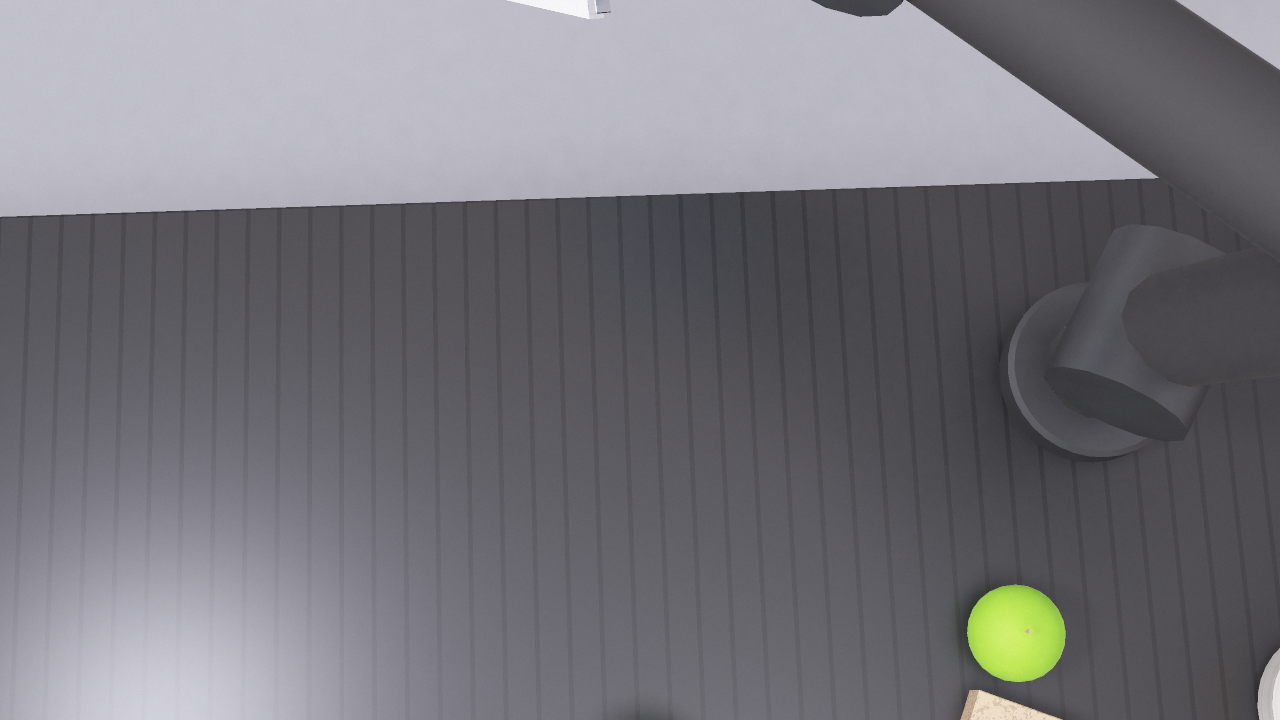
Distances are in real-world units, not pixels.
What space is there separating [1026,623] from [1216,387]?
24.7 centimetres

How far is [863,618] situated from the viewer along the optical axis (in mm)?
1163

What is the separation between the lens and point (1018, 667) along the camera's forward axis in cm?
110.5

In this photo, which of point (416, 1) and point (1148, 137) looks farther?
point (416, 1)

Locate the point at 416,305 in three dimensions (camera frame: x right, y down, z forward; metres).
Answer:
(-0.166, -0.041, 1.206)

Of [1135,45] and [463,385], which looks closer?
[1135,45]

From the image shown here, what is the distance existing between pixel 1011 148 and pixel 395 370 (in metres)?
1.193

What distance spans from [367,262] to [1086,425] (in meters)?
0.539

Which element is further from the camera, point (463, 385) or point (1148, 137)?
point (463, 385)

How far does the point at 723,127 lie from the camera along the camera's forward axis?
214.2cm

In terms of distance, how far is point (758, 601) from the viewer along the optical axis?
1165 millimetres

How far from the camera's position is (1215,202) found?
0.804 m

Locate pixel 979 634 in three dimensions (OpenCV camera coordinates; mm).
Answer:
(234, 189, 1115)

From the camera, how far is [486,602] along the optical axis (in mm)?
1163

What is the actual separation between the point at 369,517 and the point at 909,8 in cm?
128.9

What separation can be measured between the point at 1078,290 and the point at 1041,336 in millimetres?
45

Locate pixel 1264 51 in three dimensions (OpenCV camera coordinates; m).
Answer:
(0.836, -0.413, 2.171)

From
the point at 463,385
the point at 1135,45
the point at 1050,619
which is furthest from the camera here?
the point at 463,385

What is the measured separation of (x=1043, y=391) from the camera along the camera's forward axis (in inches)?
45.73

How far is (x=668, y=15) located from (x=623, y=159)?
211 mm

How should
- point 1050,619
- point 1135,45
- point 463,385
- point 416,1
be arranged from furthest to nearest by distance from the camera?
point 416,1, point 463,385, point 1050,619, point 1135,45

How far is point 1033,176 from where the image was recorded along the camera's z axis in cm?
213.3

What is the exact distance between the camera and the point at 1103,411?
3.507 ft
